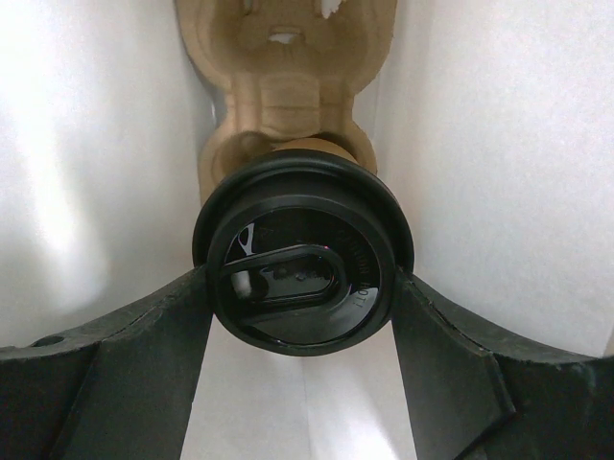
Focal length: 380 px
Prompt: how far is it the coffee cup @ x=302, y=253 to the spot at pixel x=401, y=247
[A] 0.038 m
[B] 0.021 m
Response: A

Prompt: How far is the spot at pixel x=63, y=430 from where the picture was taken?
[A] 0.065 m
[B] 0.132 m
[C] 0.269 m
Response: A

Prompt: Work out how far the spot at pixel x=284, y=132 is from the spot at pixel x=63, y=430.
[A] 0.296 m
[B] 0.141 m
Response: B

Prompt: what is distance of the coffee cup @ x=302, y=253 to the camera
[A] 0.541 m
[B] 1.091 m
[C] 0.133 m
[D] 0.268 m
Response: C

